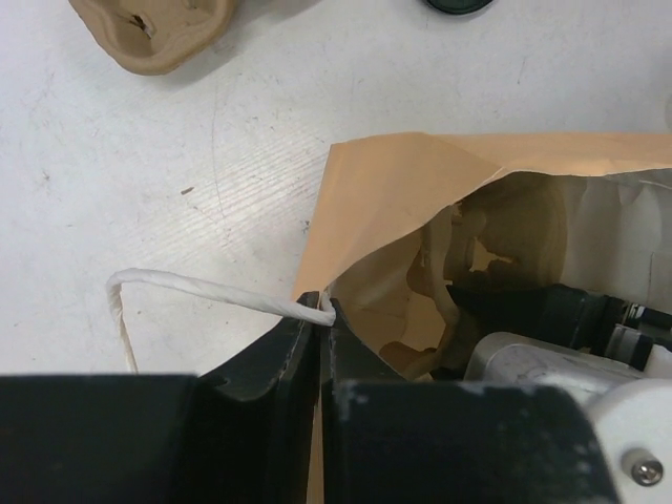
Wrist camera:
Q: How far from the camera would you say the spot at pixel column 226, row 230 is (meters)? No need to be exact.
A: 0.38 m
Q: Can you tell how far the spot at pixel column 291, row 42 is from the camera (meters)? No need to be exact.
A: 0.36 m
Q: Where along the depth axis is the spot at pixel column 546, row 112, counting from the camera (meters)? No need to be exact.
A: 0.39 m
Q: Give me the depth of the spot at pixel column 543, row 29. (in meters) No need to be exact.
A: 0.38 m
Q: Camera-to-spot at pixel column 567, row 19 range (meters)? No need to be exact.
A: 0.38 m
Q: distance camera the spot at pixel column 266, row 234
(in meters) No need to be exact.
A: 0.39 m
